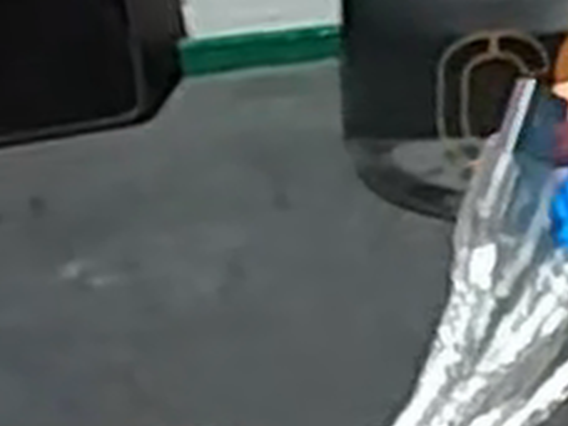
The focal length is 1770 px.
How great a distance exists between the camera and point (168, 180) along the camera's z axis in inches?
22.46

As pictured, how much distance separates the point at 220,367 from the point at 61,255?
0.073m

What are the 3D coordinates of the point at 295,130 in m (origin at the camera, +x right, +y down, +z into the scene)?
(0.004, -0.027, 0.594)

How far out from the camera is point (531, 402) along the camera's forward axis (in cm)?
32.2

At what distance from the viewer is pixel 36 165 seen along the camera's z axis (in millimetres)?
579

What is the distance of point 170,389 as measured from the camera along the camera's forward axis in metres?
0.477

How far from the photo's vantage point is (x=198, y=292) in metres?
0.515

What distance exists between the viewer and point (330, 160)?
57.3 cm

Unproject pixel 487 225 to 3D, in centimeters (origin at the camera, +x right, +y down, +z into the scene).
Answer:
(3.7, 0.2, 32.3)

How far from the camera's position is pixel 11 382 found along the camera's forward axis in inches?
18.64

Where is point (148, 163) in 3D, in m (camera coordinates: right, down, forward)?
(-0.045, -0.016, 0.584)

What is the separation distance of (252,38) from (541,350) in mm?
340

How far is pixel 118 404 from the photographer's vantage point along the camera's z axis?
1.533 feet

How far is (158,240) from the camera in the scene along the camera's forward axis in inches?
21.20

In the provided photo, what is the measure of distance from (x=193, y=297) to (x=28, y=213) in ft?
0.238

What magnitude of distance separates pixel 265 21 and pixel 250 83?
2.8 cm

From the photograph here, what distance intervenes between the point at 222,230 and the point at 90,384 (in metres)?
0.086

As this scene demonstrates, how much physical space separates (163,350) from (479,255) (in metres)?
0.182
